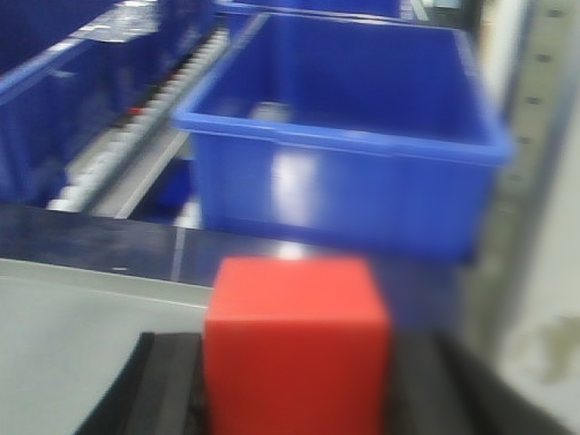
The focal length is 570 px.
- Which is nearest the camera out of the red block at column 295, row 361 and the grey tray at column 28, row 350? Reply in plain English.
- I'd say the red block.
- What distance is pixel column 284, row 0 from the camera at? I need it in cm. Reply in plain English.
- Maybe 138.6 centimetres.
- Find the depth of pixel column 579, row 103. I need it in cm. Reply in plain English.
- Roughly 72.2 centimetres.
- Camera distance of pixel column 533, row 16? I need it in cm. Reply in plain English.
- It's roughly 67.8 centimetres from the lens.
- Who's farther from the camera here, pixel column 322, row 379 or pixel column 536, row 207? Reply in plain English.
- Farther: pixel column 536, row 207
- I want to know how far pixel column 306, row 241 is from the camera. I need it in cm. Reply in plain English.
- Pixel column 306, row 241 sits about 68.3 centimetres away.
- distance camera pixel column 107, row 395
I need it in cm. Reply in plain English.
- Approximately 9.8 centimetres.
